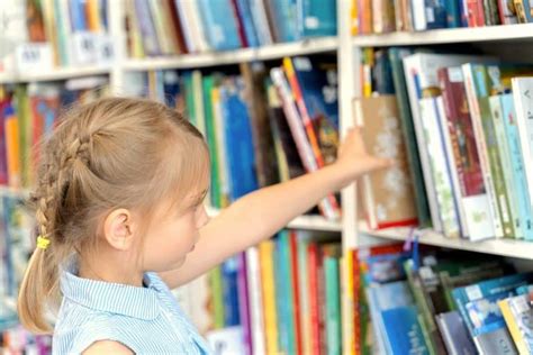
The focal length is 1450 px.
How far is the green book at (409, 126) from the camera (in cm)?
217.0
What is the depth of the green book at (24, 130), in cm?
313.8
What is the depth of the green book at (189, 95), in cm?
265.2
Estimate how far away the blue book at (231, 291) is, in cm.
261.9
